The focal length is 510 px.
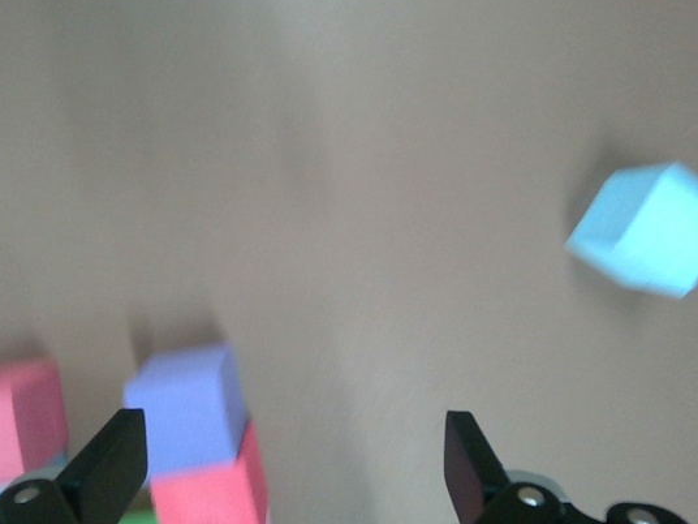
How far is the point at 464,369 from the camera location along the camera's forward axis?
1.261 ft

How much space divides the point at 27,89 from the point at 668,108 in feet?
1.521

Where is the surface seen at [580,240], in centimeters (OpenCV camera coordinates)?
(16.7, -1.6, 37.2)

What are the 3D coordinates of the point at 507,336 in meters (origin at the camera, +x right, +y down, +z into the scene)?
(0.118, 0.056, 0.385)

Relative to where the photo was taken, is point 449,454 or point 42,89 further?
point 42,89

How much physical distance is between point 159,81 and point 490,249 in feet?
0.874

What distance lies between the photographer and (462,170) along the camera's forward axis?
37.0cm

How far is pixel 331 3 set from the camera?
1.147 ft

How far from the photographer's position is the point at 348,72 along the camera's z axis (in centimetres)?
35.5

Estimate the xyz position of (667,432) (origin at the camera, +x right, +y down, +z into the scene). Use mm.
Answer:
(248, 132, 405)

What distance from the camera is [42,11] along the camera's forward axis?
0.331 meters

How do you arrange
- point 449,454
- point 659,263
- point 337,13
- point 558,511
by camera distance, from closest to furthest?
point 558,511 < point 449,454 < point 659,263 < point 337,13

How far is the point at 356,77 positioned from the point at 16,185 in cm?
25.2

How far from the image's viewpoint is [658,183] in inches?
12.80

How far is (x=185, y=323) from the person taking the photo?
1.187ft

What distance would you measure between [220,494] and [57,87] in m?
0.291

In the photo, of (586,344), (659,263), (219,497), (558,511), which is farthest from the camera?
(586,344)

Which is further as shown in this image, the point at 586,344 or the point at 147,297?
the point at 586,344

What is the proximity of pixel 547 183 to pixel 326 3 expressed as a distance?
206 millimetres

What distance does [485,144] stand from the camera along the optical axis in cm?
37.0

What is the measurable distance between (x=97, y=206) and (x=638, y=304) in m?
0.408

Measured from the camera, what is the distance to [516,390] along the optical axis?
15.34 inches

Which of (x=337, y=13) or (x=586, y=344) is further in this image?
(x=586, y=344)
